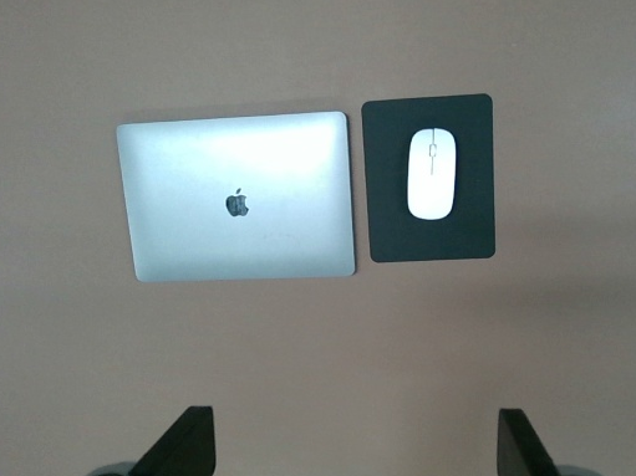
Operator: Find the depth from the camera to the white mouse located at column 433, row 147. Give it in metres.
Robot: 0.595 metres
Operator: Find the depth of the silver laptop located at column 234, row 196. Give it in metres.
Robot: 0.634 metres
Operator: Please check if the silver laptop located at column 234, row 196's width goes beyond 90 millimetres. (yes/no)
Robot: yes
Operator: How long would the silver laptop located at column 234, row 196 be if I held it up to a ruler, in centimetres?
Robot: 30.5 centimetres
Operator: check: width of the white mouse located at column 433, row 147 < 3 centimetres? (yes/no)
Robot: no
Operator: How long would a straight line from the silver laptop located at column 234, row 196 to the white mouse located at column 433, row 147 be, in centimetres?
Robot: 26.7 centimetres
